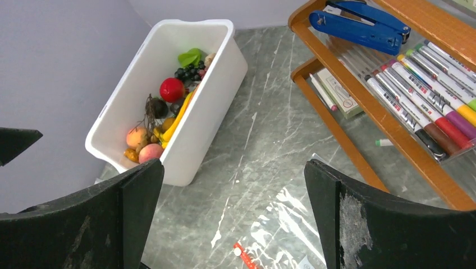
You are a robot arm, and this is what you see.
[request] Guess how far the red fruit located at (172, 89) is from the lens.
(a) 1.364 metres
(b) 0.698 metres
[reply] b
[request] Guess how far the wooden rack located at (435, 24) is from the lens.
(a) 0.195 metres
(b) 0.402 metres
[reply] a
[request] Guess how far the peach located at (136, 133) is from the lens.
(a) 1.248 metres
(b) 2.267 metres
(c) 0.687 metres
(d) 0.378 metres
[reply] c
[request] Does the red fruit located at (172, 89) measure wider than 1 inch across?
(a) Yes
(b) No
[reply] a
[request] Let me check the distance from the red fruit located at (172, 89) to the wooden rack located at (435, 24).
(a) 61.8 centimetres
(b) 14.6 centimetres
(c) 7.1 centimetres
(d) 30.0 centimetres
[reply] a
